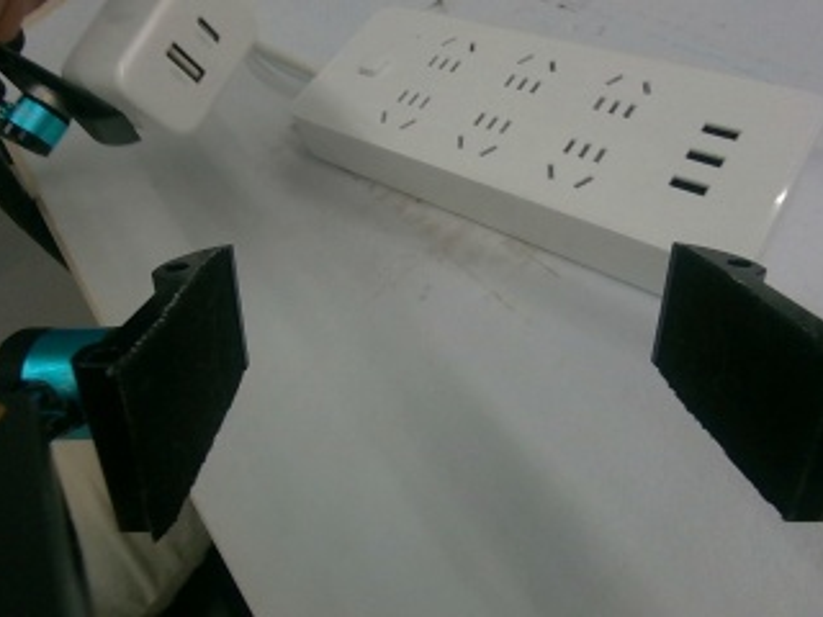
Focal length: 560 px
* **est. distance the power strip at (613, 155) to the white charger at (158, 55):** 15.9 cm.
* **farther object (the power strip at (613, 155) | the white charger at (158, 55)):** The power strip.
